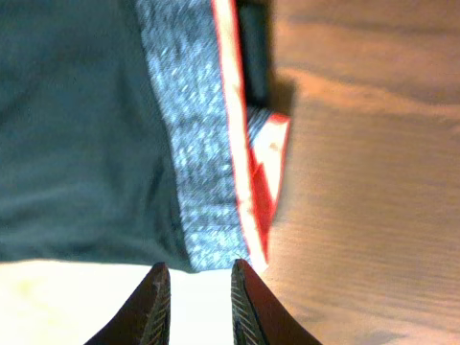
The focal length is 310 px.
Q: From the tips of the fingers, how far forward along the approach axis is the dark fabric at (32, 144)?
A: About 144mm.
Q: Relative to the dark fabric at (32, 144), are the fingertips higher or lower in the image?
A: Lower.
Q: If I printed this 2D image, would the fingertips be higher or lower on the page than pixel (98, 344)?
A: Higher.
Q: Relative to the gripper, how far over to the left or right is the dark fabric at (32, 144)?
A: Left: 124mm.
